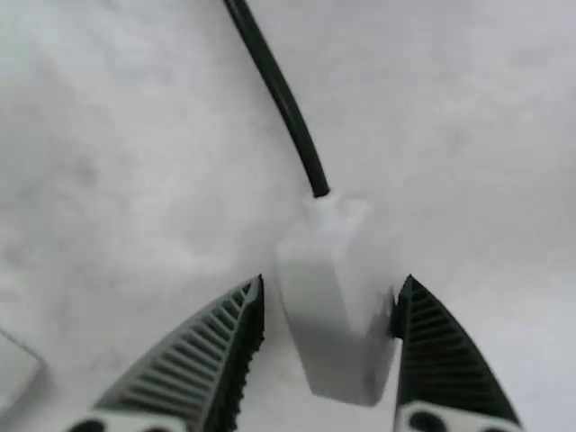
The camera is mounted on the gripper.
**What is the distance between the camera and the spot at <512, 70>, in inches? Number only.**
4.5

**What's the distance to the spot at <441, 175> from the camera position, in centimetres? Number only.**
12.5

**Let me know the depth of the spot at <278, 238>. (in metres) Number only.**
0.135

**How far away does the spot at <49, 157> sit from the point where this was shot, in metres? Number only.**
0.127

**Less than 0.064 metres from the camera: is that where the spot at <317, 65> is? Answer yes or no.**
no

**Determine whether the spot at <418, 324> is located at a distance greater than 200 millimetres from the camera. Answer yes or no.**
no

